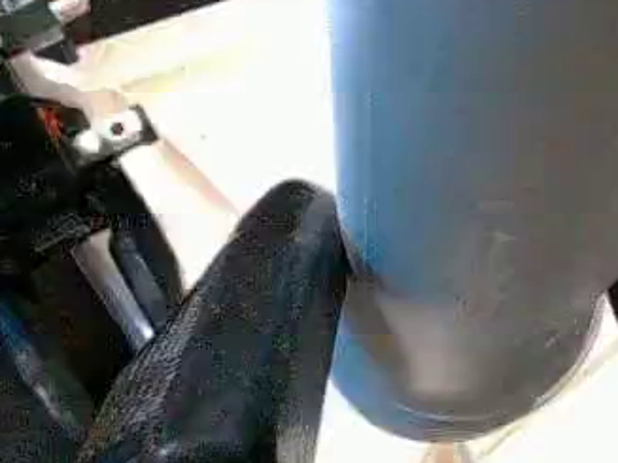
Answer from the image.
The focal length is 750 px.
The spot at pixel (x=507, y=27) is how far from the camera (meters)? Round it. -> About 0.05 meters.
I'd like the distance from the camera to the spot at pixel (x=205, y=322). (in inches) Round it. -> About 3 inches.
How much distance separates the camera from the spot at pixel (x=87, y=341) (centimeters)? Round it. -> About 30 centimeters.
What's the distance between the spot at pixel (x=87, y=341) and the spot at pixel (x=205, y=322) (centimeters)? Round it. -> About 24 centimeters.
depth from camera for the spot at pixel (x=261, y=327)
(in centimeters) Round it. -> About 7 centimeters.
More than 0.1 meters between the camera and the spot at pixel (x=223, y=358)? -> No.
